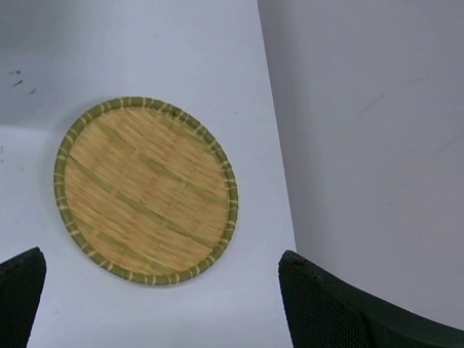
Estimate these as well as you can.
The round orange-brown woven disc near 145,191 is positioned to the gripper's left.
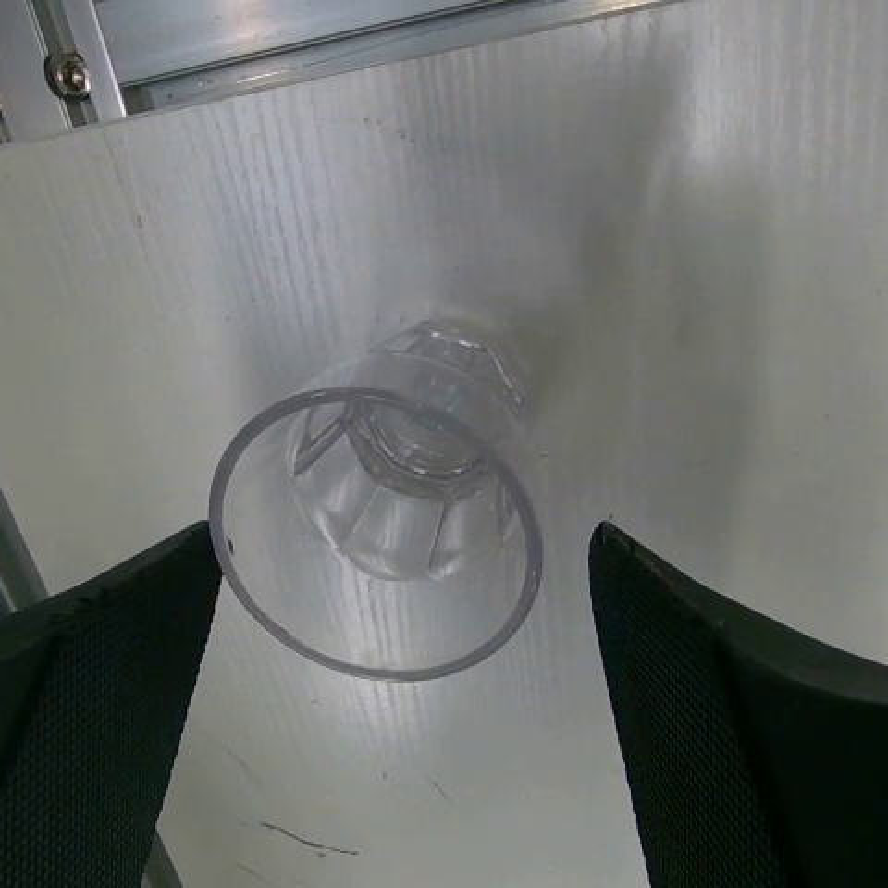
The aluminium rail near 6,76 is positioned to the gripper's left.
